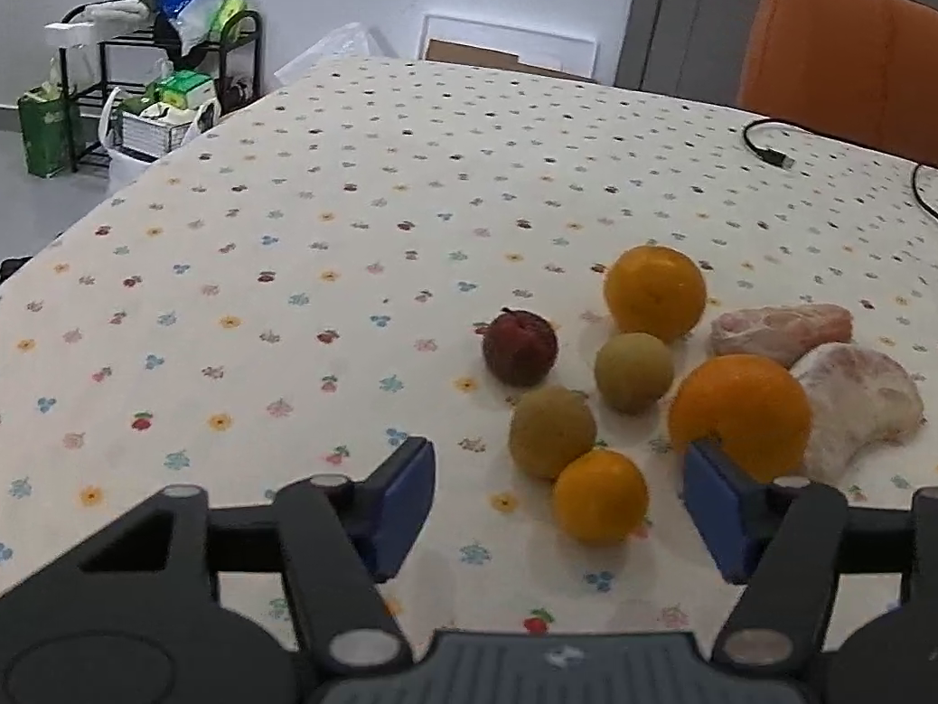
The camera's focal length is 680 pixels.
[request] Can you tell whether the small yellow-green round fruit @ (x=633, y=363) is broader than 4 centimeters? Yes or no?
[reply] No
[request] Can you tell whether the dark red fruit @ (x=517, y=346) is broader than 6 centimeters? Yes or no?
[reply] No
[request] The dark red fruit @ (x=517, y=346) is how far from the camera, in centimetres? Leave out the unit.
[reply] 21.9
